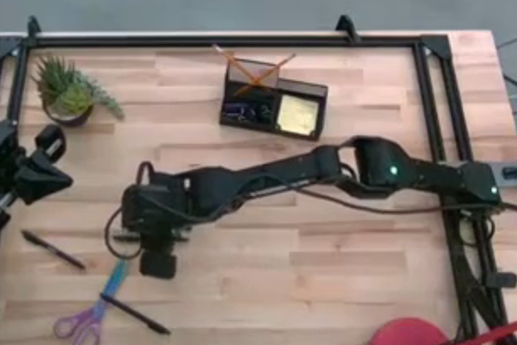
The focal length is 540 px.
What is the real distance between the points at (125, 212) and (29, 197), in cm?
14.7
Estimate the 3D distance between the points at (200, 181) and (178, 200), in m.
0.046
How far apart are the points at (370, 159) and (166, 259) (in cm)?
38.3
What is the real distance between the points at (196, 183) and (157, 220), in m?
0.088
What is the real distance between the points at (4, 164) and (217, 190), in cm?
32.1
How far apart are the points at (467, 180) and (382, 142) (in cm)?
21.4
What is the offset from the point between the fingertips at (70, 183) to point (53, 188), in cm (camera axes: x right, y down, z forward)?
-2.6, 0.8, 0.4
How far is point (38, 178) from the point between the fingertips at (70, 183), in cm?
4.8
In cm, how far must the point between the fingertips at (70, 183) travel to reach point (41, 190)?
4.9
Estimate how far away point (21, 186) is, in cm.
78.7
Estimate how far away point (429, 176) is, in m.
0.828
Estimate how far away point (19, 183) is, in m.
0.783
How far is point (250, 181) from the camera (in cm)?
78.9
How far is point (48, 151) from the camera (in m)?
0.859
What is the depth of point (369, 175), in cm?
76.2
